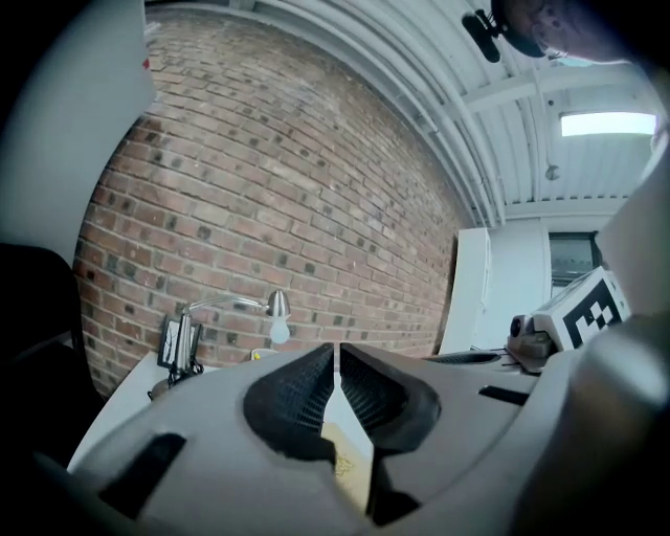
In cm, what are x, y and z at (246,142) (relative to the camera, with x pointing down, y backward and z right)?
(-42.1, -41.2, -30.1)

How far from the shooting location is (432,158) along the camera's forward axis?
1136 millimetres

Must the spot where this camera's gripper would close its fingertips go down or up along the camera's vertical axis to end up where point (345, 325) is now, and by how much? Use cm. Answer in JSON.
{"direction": "down", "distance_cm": 19.5}

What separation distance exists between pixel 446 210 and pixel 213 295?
172.4cm

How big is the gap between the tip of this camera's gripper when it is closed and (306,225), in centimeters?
49.4

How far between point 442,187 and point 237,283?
1688 millimetres

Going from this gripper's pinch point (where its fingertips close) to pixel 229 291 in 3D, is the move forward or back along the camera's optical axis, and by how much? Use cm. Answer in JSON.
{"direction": "forward", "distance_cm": 31.0}

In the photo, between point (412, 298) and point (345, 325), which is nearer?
point (345, 325)

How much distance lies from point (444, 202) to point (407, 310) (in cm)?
106.4

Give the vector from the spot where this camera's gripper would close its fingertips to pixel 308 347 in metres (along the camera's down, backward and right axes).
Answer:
(0.252, -0.452, -0.112)

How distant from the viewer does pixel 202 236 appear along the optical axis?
14.67 inches

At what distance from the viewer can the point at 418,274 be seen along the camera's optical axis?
3.145ft

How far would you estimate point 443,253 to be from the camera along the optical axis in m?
1.184

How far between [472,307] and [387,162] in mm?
1240

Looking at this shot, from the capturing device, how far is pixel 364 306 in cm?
70.9

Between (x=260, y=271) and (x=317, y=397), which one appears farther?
(x=260, y=271)

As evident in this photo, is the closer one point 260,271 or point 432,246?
point 260,271

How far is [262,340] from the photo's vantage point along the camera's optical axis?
471 mm

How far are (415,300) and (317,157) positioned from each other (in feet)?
3.153

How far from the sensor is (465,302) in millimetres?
1081

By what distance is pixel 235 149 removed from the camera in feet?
1.299

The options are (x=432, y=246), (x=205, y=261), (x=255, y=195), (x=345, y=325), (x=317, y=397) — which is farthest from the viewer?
(x=432, y=246)

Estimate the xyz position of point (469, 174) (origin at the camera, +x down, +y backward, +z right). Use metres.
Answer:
(-0.958, -1.201, 1.378)

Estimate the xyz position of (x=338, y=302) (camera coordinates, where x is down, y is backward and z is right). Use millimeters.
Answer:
(141, -630, 12)

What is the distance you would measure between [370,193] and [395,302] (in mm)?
584

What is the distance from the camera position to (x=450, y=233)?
1289 millimetres

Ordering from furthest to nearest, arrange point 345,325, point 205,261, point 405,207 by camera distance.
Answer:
1. point 405,207
2. point 345,325
3. point 205,261
